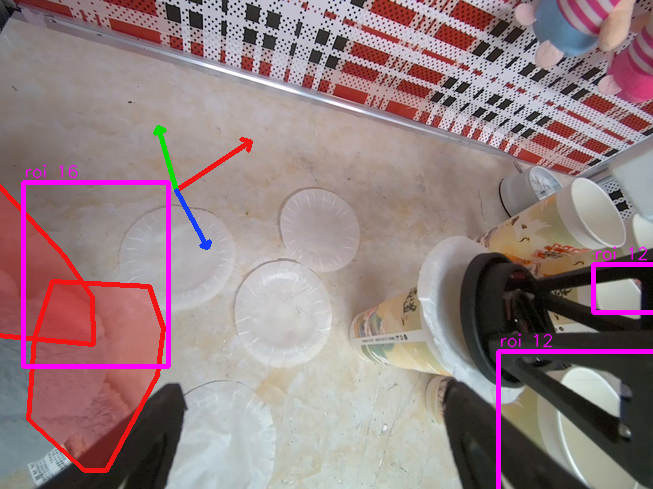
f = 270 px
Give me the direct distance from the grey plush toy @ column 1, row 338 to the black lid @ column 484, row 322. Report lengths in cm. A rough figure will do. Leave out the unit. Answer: 31
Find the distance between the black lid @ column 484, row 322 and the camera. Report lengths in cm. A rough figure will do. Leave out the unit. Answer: 19
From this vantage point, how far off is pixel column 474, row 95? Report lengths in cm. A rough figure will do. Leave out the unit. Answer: 56
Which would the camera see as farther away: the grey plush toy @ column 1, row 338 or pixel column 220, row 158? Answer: pixel column 220, row 158
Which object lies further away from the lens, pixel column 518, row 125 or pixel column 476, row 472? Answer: pixel column 518, row 125
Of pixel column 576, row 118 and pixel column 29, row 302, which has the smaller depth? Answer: pixel column 29, row 302
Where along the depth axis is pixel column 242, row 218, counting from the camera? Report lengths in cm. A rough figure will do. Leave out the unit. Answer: 36
